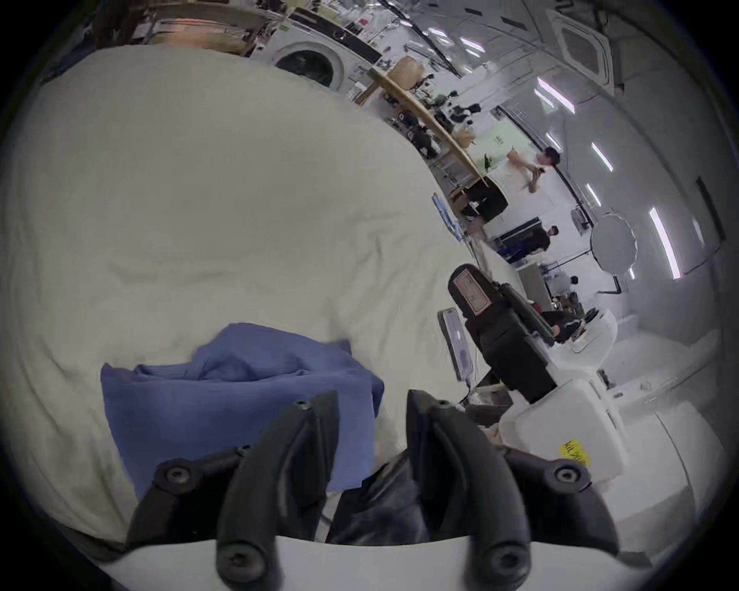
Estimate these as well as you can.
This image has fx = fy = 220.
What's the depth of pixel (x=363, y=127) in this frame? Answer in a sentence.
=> From the lens, pixel (x=363, y=127) is about 62.5 cm away.
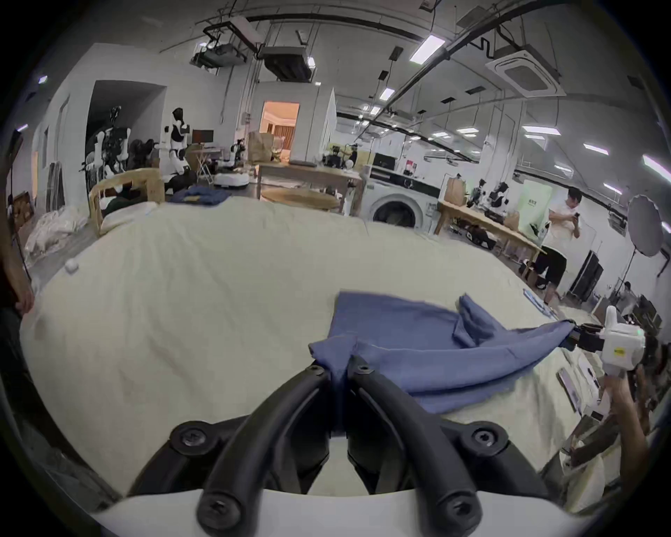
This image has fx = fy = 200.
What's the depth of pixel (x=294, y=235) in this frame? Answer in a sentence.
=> From the lens, pixel (x=294, y=235) is about 63.7 cm away.
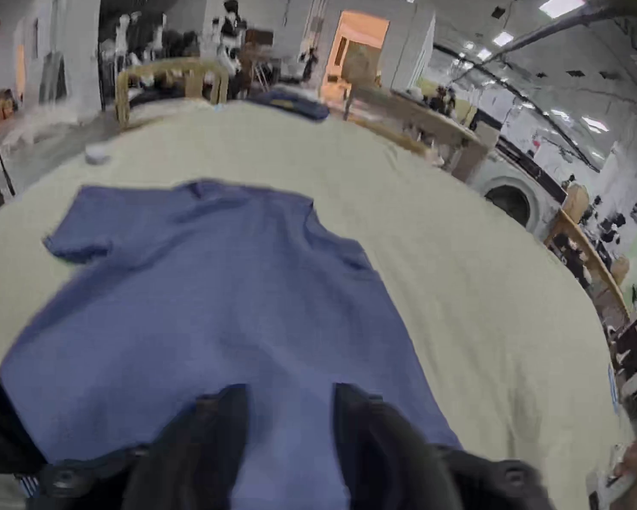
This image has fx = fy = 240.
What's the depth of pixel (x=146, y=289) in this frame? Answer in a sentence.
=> From the lens, pixel (x=146, y=289) is about 18.4 cm away.
